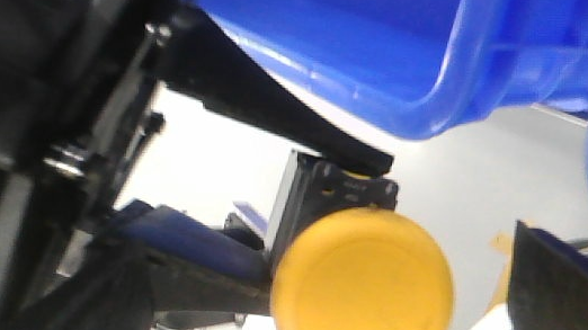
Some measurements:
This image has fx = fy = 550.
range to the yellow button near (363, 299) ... 11.9 cm
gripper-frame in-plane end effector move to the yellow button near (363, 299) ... right by 0.7 cm and down by 0.6 cm
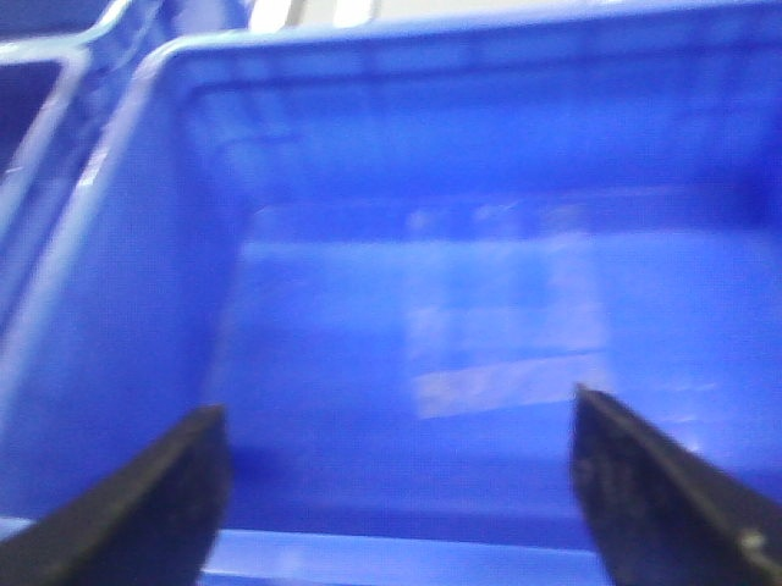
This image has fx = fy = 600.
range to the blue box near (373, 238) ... 48.6 cm
